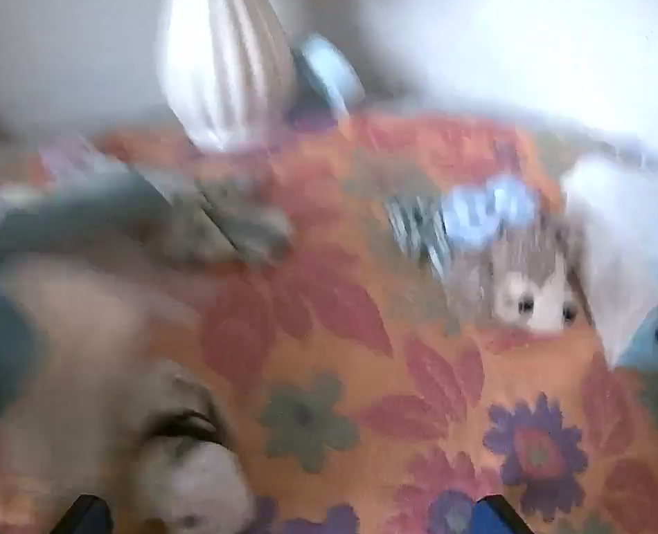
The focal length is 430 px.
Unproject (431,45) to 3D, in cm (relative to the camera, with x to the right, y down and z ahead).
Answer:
(9.8, -21.5, 36.0)

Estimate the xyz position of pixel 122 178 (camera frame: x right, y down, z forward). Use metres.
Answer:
(-0.086, -0.042, 0.165)

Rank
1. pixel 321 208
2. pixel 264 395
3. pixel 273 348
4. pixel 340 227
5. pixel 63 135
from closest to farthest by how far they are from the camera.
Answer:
pixel 264 395 < pixel 273 348 < pixel 340 227 < pixel 321 208 < pixel 63 135

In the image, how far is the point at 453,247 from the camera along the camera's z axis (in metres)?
0.16

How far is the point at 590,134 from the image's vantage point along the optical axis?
379 mm

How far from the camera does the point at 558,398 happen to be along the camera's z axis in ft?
0.43

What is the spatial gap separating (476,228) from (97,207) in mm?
145

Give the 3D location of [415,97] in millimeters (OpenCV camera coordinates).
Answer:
(84, -168, 388)

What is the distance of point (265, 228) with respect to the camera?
0.22m

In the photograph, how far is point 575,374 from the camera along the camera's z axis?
140 millimetres

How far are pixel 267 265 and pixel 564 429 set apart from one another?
14.7cm

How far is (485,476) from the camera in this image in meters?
0.11

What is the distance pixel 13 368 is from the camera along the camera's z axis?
0.318 feet

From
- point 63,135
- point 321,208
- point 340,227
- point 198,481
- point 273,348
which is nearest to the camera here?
point 198,481

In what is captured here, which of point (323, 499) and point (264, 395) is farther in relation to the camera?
point (264, 395)

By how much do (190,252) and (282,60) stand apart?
0.626 ft

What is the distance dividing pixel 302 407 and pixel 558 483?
0.283 feet

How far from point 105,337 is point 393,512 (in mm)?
107

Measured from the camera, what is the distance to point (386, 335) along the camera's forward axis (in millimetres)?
161

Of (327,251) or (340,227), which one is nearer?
(327,251)

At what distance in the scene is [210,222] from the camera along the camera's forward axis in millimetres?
218

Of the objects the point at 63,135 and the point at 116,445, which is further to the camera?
the point at 63,135

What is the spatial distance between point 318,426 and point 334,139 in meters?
0.26
